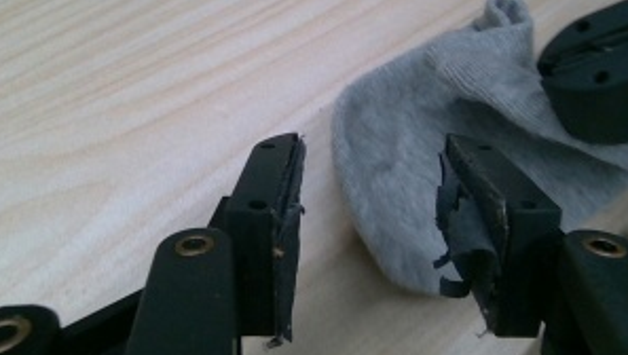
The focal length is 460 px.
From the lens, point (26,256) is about 126 mm away.
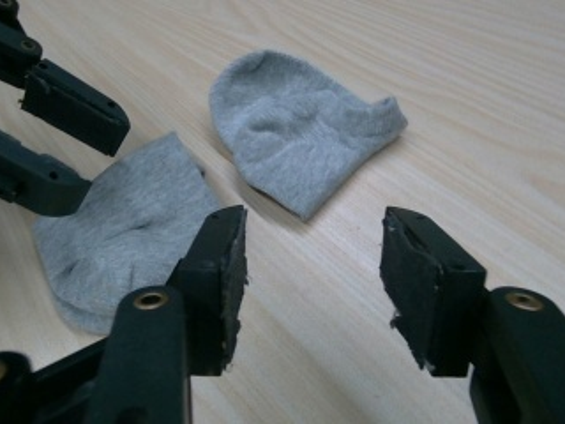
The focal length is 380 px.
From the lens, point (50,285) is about 161 mm away.
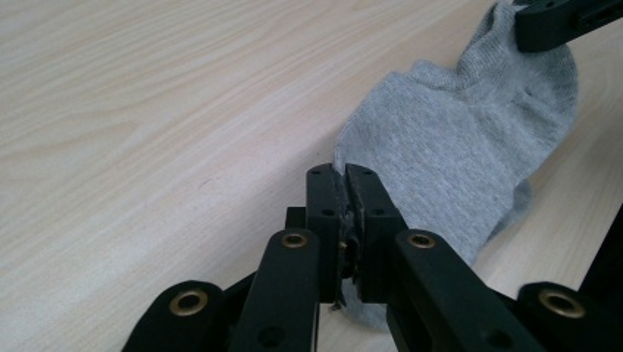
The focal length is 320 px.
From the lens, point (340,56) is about 241 mm away.
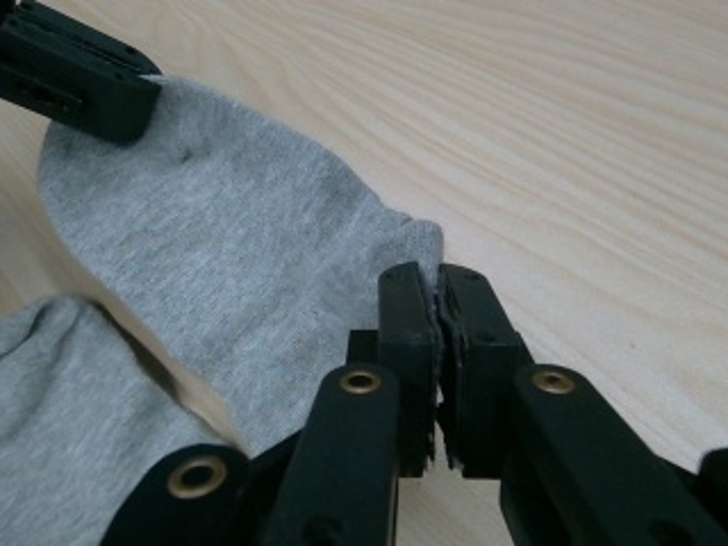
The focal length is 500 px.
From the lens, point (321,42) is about 260 mm away.
